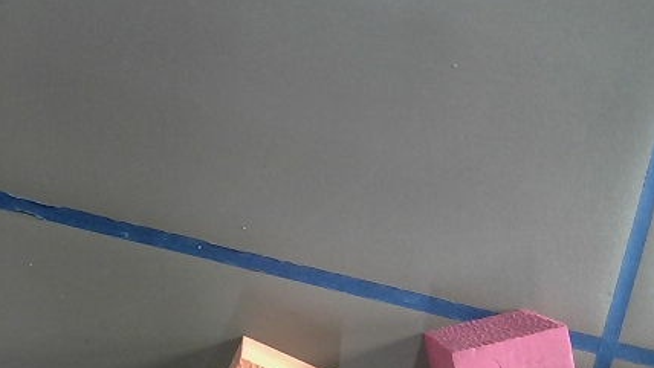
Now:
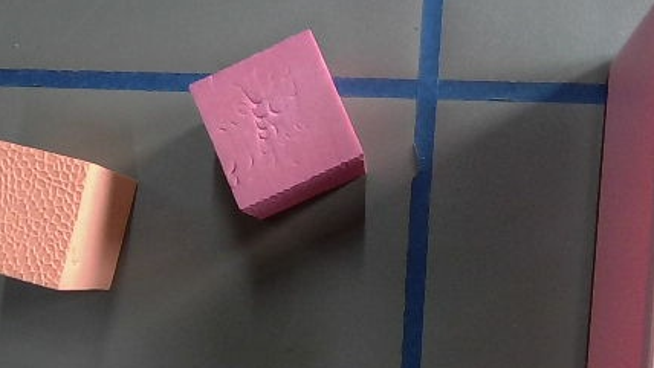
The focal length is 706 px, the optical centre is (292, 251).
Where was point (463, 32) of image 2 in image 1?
[647, 306]
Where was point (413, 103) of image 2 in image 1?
[593, 356]
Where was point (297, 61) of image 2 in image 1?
[550, 351]
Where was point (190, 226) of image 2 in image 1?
out of view
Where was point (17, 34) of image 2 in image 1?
[246, 216]
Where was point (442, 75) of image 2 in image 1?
[622, 339]
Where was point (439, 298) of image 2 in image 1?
out of view
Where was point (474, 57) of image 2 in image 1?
[651, 329]
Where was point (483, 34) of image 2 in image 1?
out of view
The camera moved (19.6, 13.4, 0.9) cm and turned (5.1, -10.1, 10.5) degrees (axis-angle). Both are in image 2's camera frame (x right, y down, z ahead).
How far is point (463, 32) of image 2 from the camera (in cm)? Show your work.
In image 1: (647, 306)
Lens distortion: small
With the camera's turn undone = (647, 306) rotated by (-5.1, 10.1, -10.5) degrees = (834, 293)
Parallax in x = 834 - 463 = 371 px
Pixels from centre = 834 - 292 = 542 px
Depth = (focal length * move right - pixels from centre * move ahead) / parallax = (706 * 19.6 - 542 * 0.9) / 371 = (13837.6 - 487.8) / 371 = 13349.8 / 371 = 36.0 cm
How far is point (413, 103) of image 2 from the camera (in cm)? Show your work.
In image 1: (593, 356)
Lens distortion: small
With the camera's turn undone = (593, 356) rotated by (-5.1, 10.1, -10.5) degrees = (782, 359)
Parallax in x = 782 - 413 = 369 px
Pixels from centre = 782 - 292 = 490 px
Depth = (focal length * move right - pixels from centre * move ahead) / parallax = (706 * 19.6 - 490 * 0.9) / 369 = (13837.6 - 441) / 369 = 13396.6 / 369 = 36.3 cm
